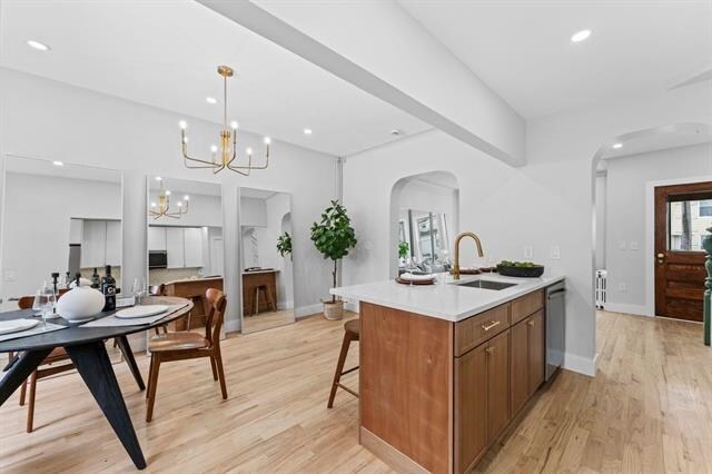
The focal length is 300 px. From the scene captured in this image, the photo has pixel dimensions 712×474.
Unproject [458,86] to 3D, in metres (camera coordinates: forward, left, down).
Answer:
(2.20, -0.75, -1.10)

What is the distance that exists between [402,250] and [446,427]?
596 cm

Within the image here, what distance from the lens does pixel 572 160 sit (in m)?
2.94

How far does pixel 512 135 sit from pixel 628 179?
11.8 ft

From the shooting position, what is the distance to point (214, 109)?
3.51m

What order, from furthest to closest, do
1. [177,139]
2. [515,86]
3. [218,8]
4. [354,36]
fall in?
[177,139] > [515,86] > [354,36] > [218,8]

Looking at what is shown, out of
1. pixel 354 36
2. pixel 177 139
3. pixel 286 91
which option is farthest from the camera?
pixel 177 139

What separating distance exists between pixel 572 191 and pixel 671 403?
6.05 feet

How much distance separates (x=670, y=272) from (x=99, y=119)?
310 inches

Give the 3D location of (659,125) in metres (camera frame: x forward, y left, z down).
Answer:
(2.57, -2.59, -0.95)

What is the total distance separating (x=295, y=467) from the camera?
1.68 m

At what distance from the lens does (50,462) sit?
1.73 m

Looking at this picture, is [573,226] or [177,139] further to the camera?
[177,139]

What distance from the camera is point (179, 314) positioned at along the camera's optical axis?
2.10 m

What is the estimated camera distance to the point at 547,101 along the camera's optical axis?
284cm

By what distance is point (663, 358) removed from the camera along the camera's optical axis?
10.2 ft

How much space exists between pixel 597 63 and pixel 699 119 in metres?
1.02

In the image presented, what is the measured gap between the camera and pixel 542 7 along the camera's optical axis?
1.73 meters

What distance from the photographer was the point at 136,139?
3432mm

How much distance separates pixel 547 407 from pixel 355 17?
286 centimetres

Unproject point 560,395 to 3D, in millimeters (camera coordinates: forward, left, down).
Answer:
(2439, -1656, 1286)

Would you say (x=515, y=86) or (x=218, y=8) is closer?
(x=218, y=8)
